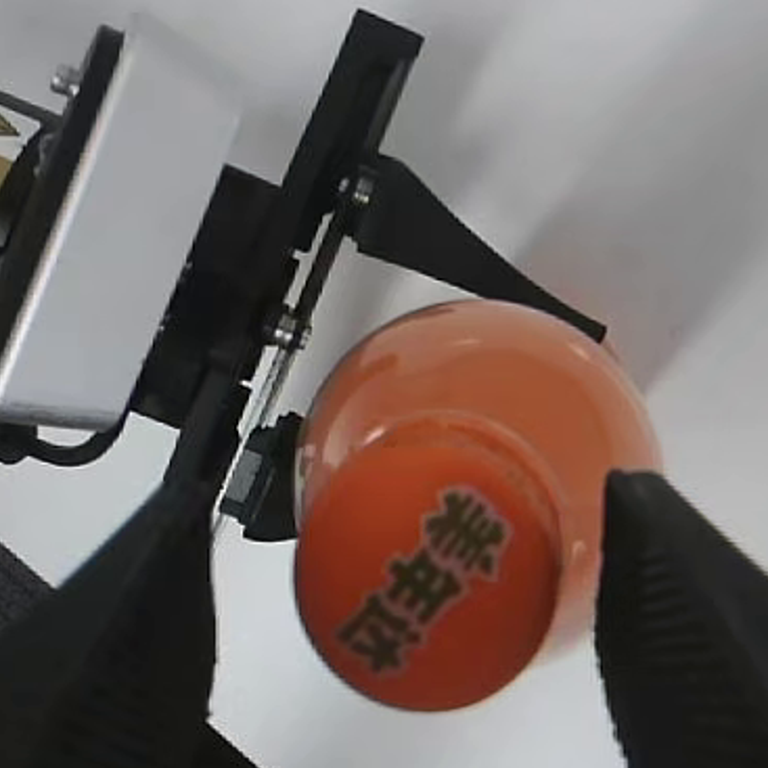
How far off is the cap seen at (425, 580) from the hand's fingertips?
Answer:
About 0.6 inches straight-line.
